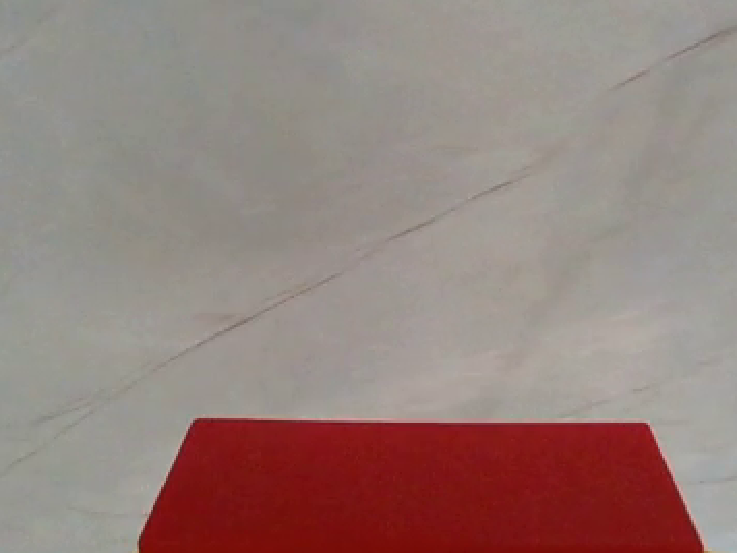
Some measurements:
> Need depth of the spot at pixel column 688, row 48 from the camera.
13.4 cm
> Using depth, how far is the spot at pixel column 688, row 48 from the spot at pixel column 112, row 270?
10.1 cm
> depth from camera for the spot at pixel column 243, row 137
12.7 cm
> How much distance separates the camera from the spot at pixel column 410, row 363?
14.5 cm
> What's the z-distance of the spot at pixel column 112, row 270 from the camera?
13.1 cm
